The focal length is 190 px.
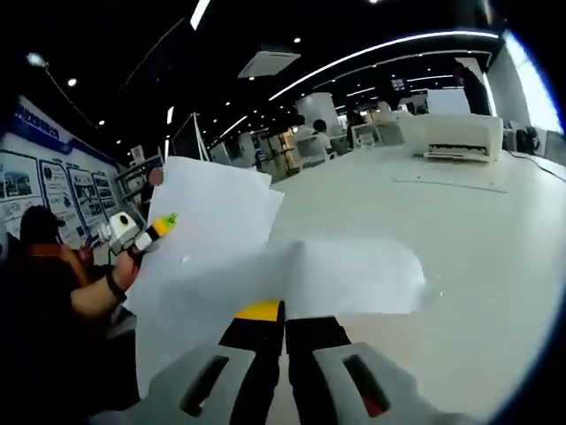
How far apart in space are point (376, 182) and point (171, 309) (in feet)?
1.587

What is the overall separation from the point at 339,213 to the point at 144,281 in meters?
0.378

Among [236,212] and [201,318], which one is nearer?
[201,318]

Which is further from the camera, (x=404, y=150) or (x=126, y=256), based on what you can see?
(x=404, y=150)

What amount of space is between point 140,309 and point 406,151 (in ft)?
3.273

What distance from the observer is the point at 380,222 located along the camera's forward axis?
249mm

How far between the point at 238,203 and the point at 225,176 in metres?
0.053

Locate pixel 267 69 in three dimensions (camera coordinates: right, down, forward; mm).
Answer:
(-300, -2758, 2729)

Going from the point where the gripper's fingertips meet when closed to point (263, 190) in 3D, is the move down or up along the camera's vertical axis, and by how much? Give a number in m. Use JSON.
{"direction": "up", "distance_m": 0.098}

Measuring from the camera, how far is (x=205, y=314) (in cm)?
18.0

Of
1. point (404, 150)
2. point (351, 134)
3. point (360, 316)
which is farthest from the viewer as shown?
point (351, 134)

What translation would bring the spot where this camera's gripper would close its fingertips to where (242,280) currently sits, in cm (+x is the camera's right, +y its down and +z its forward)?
(-6.3, 2.7, 9.6)

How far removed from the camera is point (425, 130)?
46.2 centimetres

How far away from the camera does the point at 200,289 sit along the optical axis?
227 mm

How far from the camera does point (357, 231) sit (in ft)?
0.820

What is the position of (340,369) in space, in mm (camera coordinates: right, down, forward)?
(19, 52, 45)

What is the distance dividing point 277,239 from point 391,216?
187 mm

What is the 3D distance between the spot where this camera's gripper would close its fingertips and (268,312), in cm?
4.5

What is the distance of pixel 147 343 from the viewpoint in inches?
5.41

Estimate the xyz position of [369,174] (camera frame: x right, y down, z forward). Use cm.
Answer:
(24.9, -11.8, 49.2)

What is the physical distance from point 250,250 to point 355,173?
1.396ft

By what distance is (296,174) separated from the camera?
0.788 m

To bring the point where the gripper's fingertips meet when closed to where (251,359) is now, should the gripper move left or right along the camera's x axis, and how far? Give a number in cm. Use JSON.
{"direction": "left", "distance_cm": 2.3}

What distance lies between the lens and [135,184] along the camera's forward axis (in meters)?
4.440

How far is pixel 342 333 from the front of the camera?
6.8 cm

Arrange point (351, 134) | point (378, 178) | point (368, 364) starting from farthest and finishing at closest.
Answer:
1. point (351, 134)
2. point (378, 178)
3. point (368, 364)

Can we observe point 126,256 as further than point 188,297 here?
Yes
